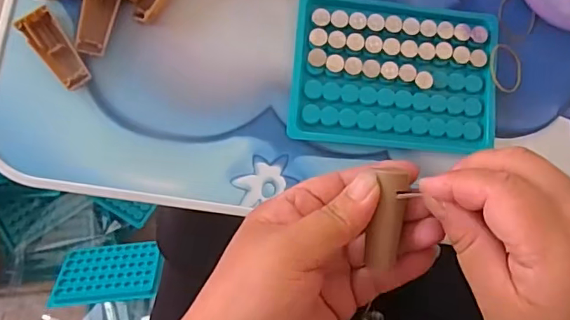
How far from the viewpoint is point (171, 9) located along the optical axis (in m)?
0.322

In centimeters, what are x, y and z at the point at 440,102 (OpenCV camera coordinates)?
(10.0, -3.7, 31.8)

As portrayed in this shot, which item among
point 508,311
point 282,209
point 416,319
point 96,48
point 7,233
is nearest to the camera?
point 508,311

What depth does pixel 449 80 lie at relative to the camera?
1.045 ft

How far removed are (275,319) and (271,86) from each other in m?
0.148

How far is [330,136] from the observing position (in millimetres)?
315

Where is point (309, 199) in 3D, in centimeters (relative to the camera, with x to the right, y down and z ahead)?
(1.3, 2.1, 26.7)

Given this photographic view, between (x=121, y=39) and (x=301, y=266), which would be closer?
(x=301, y=266)

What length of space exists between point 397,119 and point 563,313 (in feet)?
0.514

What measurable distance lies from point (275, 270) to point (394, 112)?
0.454ft

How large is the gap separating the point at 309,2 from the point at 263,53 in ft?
0.143

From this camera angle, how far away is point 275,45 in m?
0.319

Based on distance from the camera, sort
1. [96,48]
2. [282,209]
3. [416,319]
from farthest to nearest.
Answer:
[416,319] > [96,48] > [282,209]

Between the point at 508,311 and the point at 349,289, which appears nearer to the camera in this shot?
the point at 508,311

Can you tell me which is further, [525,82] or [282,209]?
[525,82]

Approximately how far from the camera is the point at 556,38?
327mm

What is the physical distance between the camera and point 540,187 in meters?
0.203

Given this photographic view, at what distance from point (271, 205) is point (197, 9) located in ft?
0.460

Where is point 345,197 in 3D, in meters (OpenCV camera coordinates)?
(0.030, 0.018, 0.246)

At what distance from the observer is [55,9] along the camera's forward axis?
1.040 ft

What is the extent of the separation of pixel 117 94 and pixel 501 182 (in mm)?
228

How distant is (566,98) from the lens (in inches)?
12.74

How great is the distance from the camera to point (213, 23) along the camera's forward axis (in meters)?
0.323
